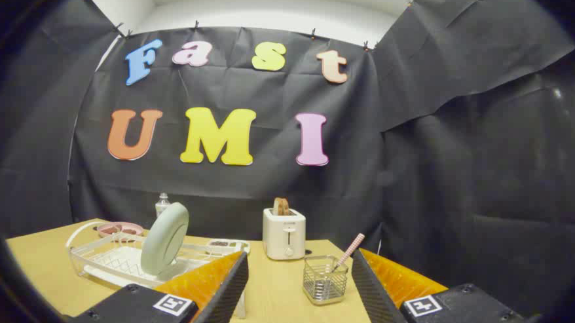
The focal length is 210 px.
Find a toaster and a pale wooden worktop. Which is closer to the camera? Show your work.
Toaster: at (284, 233), depth ≈ 62.7 cm
Pale wooden worktop: at (278, 322), depth ≈ 27.0 cm
Depths: 27.0 < 62.7
Closer to the camera: pale wooden worktop
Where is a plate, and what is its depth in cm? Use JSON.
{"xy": [165, 238], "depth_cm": 29.3}
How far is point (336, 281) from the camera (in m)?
0.37
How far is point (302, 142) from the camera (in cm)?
106.7
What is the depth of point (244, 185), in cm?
95.5
